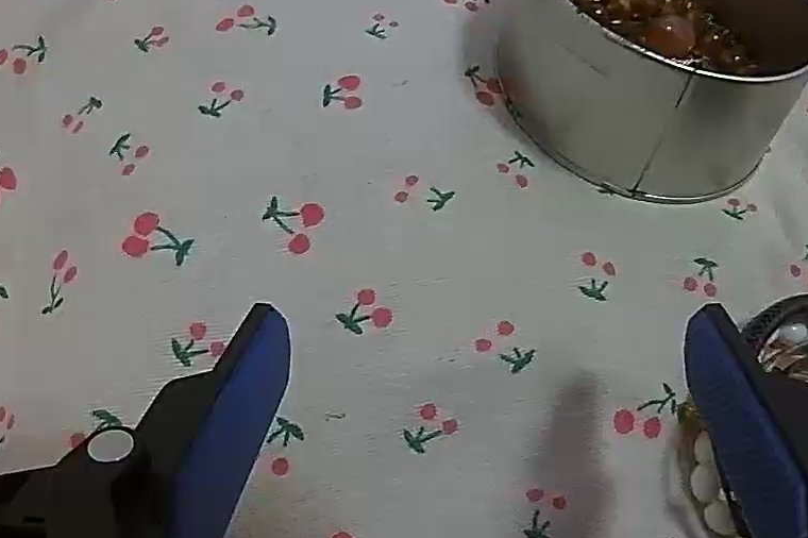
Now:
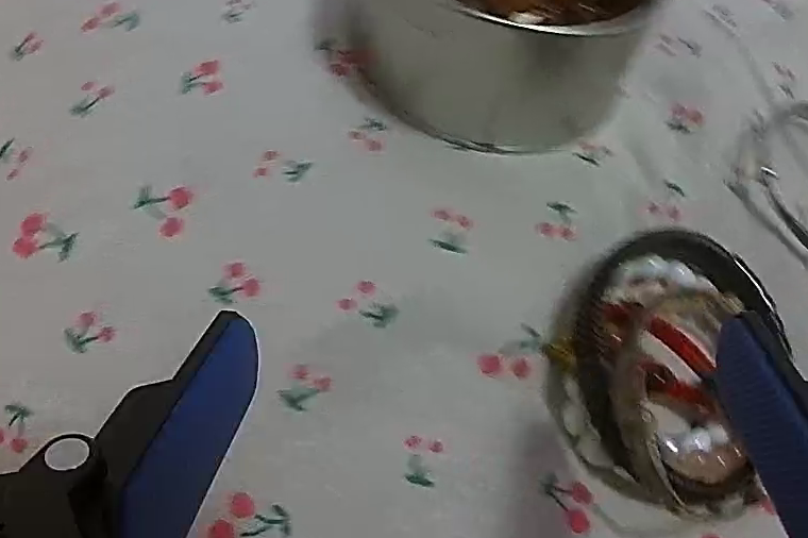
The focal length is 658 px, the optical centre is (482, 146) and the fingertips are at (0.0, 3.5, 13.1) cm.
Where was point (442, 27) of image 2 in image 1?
[609, 62]
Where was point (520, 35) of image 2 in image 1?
[686, 78]
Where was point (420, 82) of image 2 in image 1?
[570, 119]
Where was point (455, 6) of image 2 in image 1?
[623, 43]
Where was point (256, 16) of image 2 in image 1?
[401, 34]
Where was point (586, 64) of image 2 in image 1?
[741, 115]
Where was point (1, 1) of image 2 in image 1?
out of view
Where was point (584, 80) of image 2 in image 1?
[737, 131]
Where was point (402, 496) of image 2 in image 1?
out of view
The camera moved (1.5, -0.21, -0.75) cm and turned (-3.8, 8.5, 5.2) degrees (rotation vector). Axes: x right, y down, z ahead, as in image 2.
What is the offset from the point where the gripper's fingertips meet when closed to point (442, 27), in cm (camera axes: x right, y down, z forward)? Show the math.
In image 1: (609, 62)
Lens distortion: small
Without the rotation = (609, 62) rotated by (3.8, -8.5, -5.2) degrees = (501, 12)
Parallax in x = 501 - 442 = 59 px
Pixels from centre = 501 - 482 = 19 px
Depth = (focal length × move right - pixels from centre × move ahead) / parallax = (658 × 1.5 - 19 × (-0.75)) / 59 = (987 - (-14.25)) / 59 = 1001.25 / 59 = 17.0 cm
Right of the camera = (x - centre x) × depth / focal length = (442 - 482) × 17.0 / 658 = -1.0 cm
Down from the camera = (y - centre y) × depth / focal length = (27 - 146) × 17.0 / 658 = -3.1 cm
From the fingertips = (right, down, depth) - fingertips = (-1.0, -3.1, 17.0) - (0.0, 3.5, 13.1) = (-1.0, -6.6, 3.9) cm
Would closing now pinch that exact spot? no
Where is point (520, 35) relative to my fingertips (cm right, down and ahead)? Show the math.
In image 1: (686, 78)
Lens distortion: too large to triangulate
Depth ≈ 17.0 cm
Right of the camera = (x - centre x) × depth / focal length = (520 - 482) × 17.0 / 658 = 1.0 cm
Down from the camera = (y - centre y) × depth / focal length = (35 - 146) × 17.0 / 658 = -2.9 cm
From the fingertips = (right, down, depth) - fingertips = (1.0, -2.9, 17.0) - (0.0, 3.5, 13.1) = (1.0, -6.4, 3.9) cm
Would closing now pinch that exact spot? no
